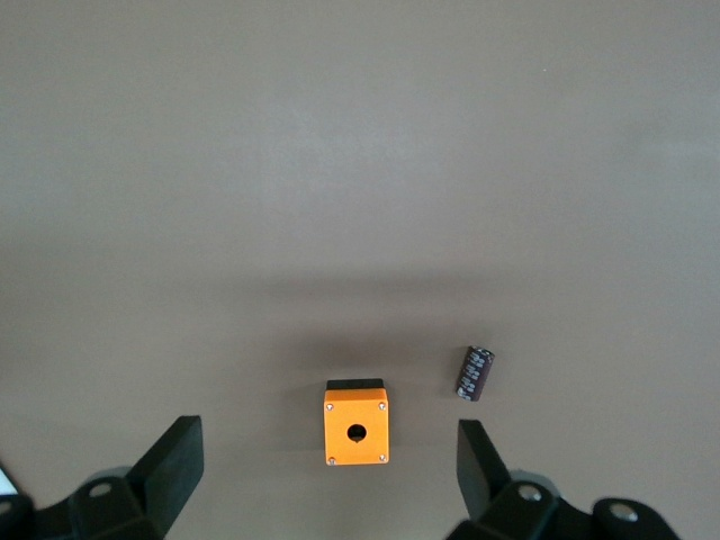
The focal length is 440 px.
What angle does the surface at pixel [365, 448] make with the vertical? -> 87 degrees
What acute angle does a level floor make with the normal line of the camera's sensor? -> 81 degrees
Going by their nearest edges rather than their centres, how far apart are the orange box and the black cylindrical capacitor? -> 3.5 inches
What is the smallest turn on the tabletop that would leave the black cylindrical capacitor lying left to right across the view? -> 72 degrees
